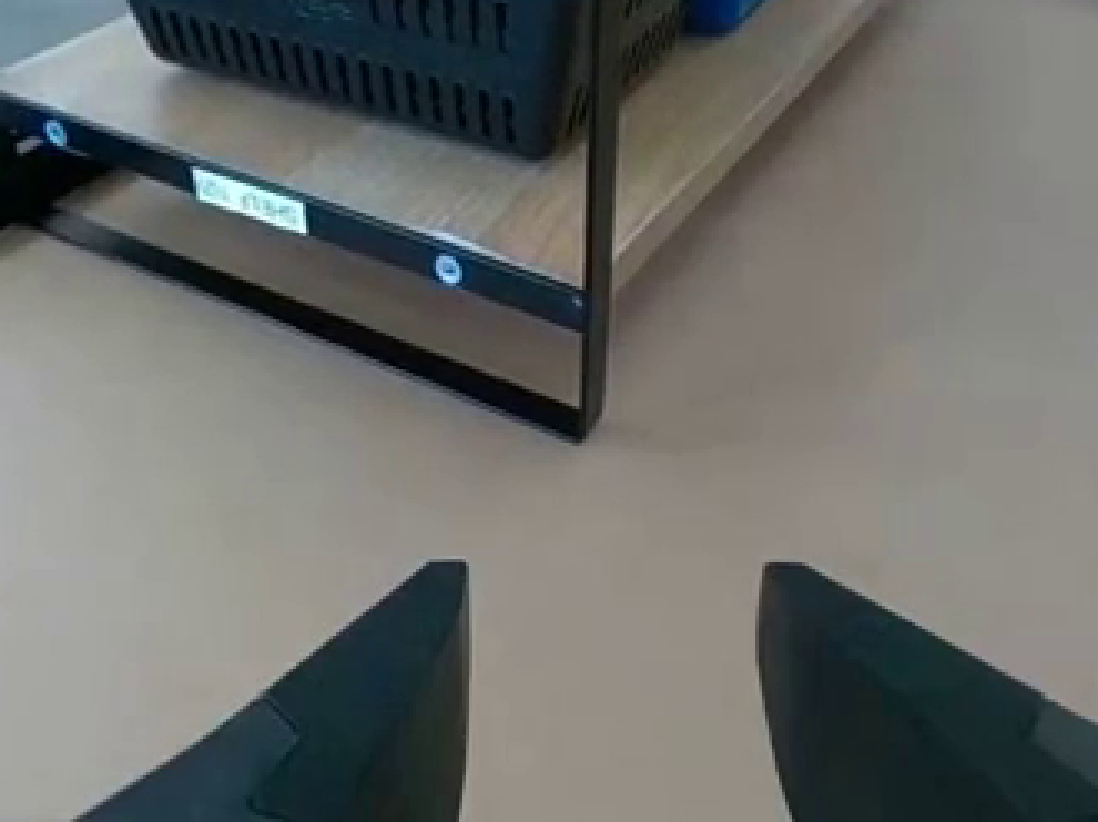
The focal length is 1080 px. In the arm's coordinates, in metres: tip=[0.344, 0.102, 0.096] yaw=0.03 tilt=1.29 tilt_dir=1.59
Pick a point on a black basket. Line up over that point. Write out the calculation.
Black basket: pixel (410, 14)
Spot straight below the gripper: below the picture
Gap right in the picture ~ -0.038 m
Gap up in the picture ~ 0.194 m
Picture right, in the arm's axes = (cos(yaw), sin(yaw)) = (cos(0.03), sin(0.03)) = (1.000, 0.030)
Picture up, in the arm's axes = (-sin(yaw), cos(yaw)) = (-0.030, 1.000)
Move = gap right * picture right + gap up * picture up = -0.038 * (1.000, 0.030) + 0.194 * (-0.030, 1.000) = (-0.044, 0.193) m
Goal = tip + move = (0.344, 0.102) + (-0.044, 0.193) = (0.300, 0.295) m
Length of the move = sqrt((-0.044)**2 + 0.193**2) = 0.198 m
Lined up to begin with (within 0.02 m)? 0.198 >= 0.02, so no
